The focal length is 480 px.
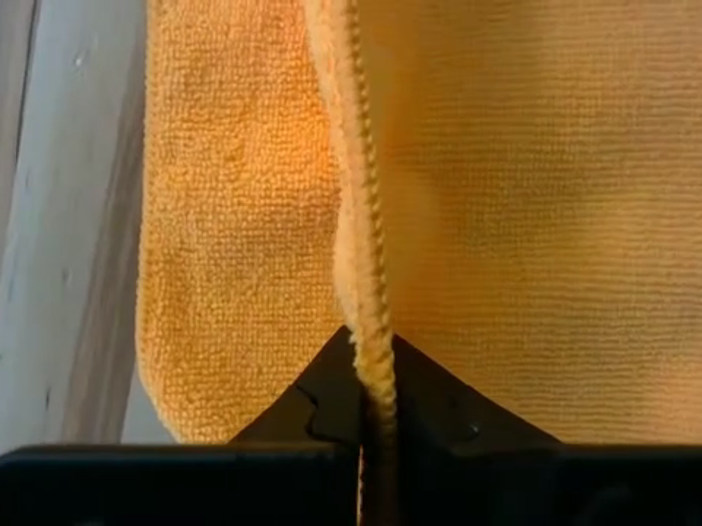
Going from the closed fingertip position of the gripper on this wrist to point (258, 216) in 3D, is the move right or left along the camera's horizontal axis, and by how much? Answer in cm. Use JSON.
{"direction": "left", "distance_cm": 2.9}

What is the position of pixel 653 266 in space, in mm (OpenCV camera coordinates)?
(77, 1, 123)

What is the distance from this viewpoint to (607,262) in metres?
0.12

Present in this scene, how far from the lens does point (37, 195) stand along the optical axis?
0.13 meters

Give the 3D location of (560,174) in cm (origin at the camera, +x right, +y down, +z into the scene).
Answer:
(5.3, -2.2, 12.3)

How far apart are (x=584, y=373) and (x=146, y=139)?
131mm

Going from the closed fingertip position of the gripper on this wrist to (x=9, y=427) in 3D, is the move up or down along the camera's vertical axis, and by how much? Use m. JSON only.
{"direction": "down", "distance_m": 0.029}

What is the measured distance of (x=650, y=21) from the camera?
0.386 feet

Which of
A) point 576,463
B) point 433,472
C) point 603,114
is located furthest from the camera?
point 603,114

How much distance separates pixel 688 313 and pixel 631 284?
0.02 metres

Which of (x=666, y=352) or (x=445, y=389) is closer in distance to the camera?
(x=445, y=389)

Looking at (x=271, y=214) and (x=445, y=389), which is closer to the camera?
(x=445, y=389)

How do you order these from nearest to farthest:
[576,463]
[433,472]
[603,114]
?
[576,463], [433,472], [603,114]

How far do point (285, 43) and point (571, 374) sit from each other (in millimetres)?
115

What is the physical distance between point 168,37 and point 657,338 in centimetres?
14.9

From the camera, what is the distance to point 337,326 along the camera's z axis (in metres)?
0.13

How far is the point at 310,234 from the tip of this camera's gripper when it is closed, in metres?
0.04

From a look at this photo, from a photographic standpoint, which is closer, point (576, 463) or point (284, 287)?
point (576, 463)

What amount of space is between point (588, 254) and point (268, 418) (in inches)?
3.81

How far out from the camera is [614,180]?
0.402 ft

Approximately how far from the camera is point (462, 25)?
12.0cm

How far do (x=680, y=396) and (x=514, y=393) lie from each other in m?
0.04

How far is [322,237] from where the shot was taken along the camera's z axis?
0.13 metres

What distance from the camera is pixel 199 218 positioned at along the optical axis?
12.5 cm

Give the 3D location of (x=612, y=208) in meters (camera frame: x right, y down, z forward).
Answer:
(0.066, -0.014, 0.123)

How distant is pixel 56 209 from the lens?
129 millimetres

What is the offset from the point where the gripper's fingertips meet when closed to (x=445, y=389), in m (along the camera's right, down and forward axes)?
(0.010, -0.001, -0.036)
